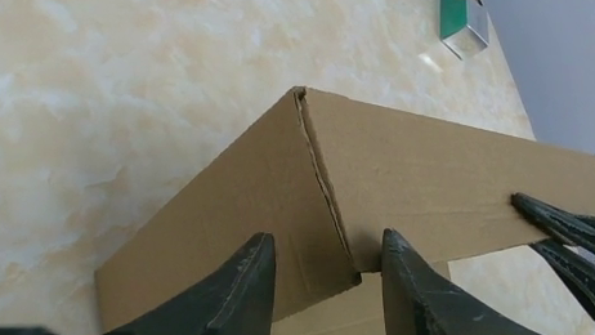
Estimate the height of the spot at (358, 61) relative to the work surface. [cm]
0
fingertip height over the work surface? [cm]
17
